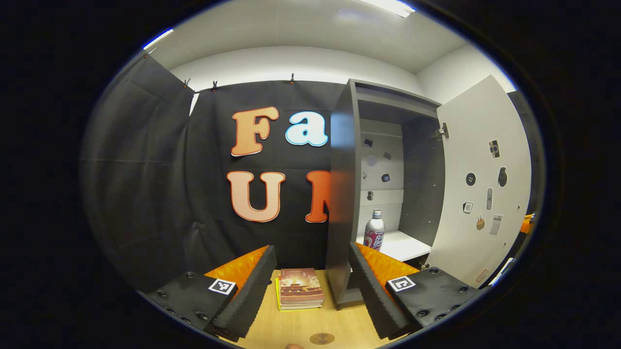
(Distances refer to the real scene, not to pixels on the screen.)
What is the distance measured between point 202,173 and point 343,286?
0.977 metres

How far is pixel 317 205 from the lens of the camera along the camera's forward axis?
2.756 feet

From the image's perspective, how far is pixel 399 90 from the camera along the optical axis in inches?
15.36

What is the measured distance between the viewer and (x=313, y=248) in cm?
83.6

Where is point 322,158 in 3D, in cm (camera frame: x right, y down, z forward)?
(7.0, -11.5, 85.5)

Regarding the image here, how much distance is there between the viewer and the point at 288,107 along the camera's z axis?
0.874 meters

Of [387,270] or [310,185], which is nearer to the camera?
[387,270]

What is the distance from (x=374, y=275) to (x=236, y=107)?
109.8 centimetres

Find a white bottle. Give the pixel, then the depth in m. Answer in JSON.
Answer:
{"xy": [374, 230], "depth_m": 0.417}

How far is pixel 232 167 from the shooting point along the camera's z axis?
32.75 inches

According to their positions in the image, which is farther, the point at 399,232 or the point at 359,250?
the point at 399,232

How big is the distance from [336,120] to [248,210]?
2.348ft

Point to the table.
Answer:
(291, 329)

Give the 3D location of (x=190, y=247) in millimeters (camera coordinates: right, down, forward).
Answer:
(-704, 477, 616)

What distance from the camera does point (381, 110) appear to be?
0.480 m

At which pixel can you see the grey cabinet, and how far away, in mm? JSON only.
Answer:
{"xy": [342, 203], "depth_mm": 488}

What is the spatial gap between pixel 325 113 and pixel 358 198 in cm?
72.2

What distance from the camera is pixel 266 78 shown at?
88.7cm

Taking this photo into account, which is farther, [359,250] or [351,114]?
[351,114]

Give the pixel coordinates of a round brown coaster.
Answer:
(321, 338)

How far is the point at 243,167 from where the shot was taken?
835 mm
